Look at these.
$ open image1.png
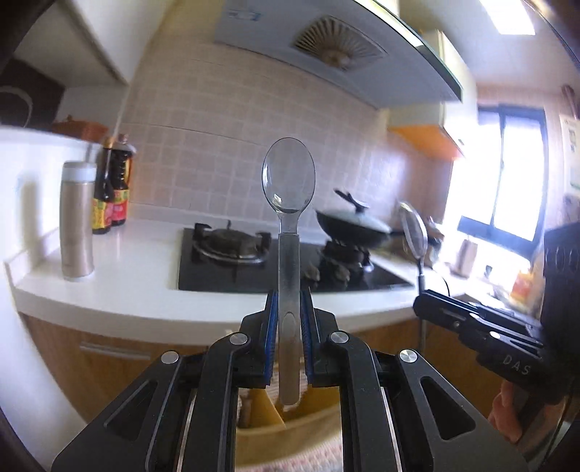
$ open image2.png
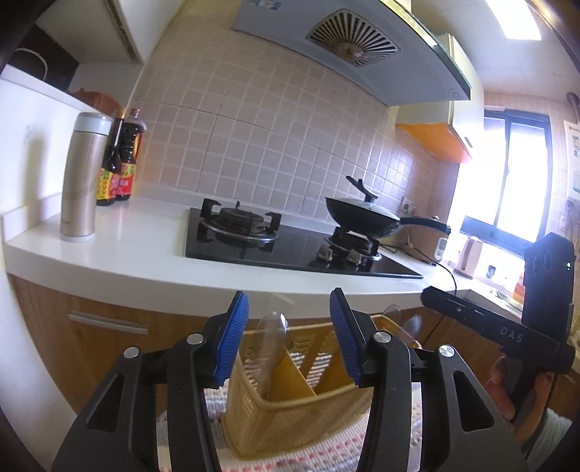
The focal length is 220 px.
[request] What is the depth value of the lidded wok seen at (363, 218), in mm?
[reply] ~674 mm
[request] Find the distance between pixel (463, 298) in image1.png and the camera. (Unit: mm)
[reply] ~763 mm
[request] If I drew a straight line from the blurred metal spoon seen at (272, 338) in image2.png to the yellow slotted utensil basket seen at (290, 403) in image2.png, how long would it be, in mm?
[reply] ~62 mm
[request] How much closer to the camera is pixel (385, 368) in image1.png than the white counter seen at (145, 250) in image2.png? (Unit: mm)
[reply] 239 mm
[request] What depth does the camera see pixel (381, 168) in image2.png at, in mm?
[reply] ~1080 mm
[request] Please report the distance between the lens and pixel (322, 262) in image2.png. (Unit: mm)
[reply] ~514 mm
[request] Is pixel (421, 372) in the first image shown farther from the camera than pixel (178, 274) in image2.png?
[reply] no
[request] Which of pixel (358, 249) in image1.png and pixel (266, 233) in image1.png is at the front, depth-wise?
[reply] pixel (266, 233) in image1.png
